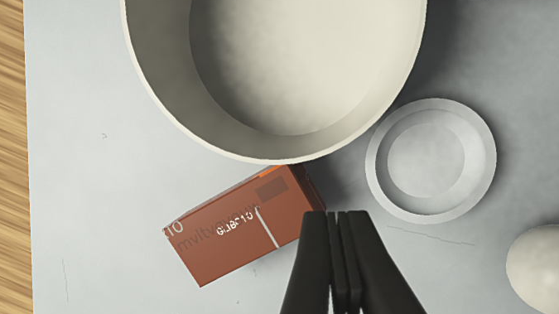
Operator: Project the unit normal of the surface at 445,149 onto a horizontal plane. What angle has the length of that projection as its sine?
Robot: 0°
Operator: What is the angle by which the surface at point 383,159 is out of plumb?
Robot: 51°
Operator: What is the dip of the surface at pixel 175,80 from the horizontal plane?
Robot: 82°
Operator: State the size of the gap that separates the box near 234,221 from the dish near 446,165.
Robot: 24 mm
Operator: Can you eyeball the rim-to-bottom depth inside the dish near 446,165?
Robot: 7 mm
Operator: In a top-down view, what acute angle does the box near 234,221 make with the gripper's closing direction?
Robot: 29°
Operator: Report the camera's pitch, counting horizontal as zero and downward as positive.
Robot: 77°
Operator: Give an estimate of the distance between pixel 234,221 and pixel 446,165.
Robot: 101 mm
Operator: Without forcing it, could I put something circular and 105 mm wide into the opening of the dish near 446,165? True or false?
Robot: false
